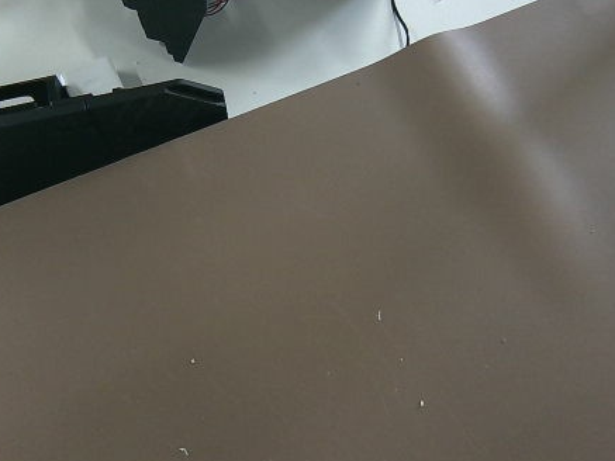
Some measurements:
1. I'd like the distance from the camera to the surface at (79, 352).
Close to 49.5cm.
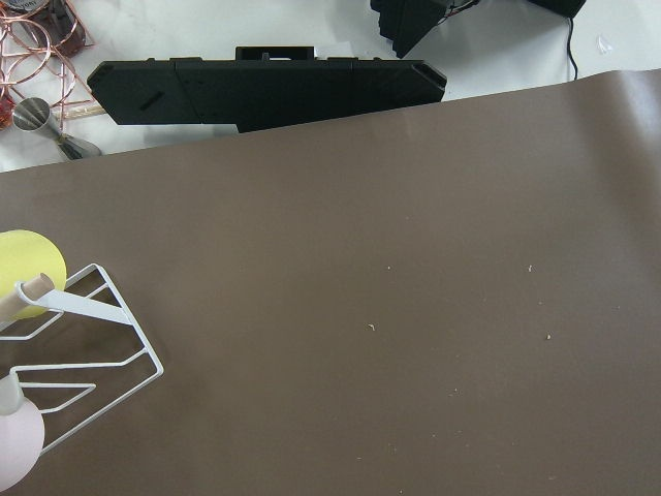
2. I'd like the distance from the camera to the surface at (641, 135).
Close to 53.6cm.
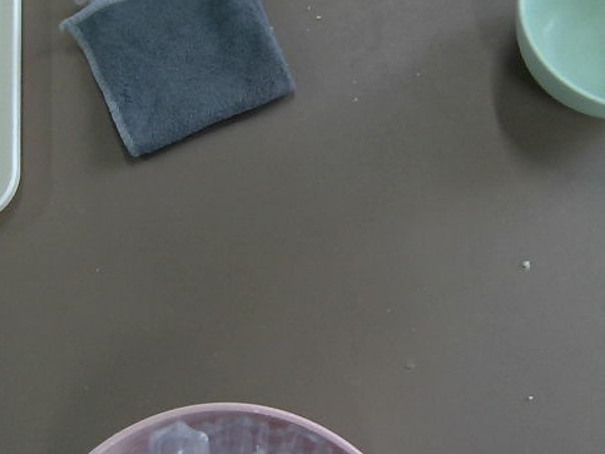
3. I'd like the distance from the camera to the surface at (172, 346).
Close to 37.3cm.
